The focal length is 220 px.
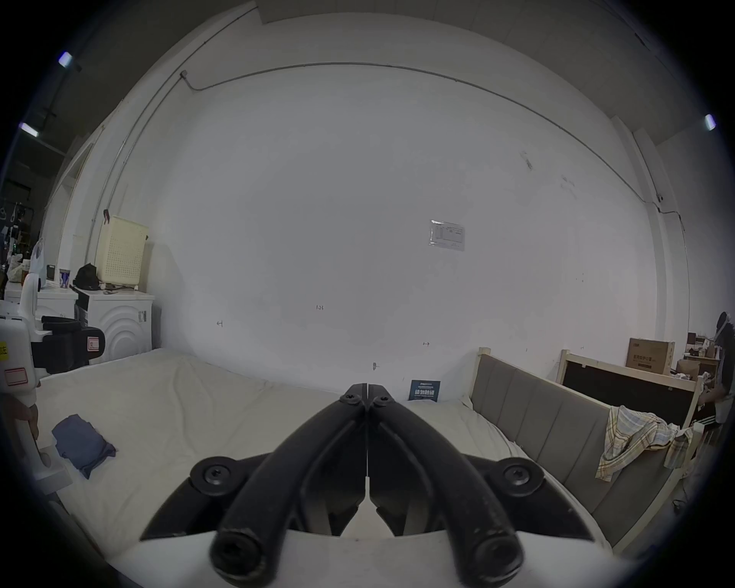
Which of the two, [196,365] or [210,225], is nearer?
[196,365]

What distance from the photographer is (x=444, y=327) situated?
118.0cm

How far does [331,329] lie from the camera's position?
45.98 inches

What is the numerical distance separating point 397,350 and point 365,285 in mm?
403

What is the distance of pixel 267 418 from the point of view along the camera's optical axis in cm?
71.4

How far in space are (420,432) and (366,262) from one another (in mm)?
1143

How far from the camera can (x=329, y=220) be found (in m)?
1.192

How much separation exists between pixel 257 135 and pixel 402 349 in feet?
5.921

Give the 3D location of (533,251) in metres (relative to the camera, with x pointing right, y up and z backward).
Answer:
(1.150, 0.300, -1.207)

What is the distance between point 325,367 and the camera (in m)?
1.156

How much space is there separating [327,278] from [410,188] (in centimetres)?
73.5

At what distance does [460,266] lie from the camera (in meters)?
1.196

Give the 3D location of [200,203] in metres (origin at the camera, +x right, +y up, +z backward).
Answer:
(-1.217, 0.666, -1.186)

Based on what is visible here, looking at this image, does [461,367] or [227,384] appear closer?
[227,384]

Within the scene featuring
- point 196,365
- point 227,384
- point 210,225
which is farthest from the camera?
point 210,225

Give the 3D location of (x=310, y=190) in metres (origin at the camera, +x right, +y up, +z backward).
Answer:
(-0.345, 0.634, -1.196)

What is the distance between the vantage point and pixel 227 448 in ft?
1.549

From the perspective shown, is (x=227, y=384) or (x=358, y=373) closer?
(x=227, y=384)

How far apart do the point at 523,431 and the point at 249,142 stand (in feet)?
7.506

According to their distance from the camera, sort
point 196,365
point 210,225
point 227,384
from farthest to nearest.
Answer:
point 210,225 > point 196,365 > point 227,384

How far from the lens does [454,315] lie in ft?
3.882

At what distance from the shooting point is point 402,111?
1214 millimetres

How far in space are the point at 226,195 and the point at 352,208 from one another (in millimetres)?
896
